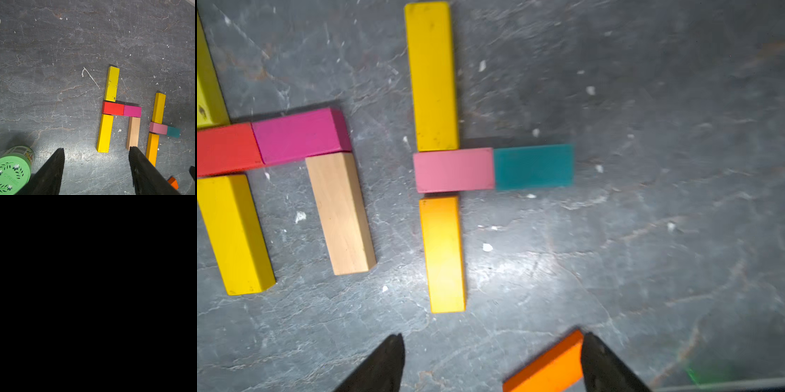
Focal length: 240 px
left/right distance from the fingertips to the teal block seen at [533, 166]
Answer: 2.4 centimeters to the right
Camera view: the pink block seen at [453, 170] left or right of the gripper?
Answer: Left
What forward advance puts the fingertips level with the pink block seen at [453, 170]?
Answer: 10.6 centimeters
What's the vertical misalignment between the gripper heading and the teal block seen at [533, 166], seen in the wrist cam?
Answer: 3.6 centimeters up
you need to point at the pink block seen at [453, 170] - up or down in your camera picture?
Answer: Up
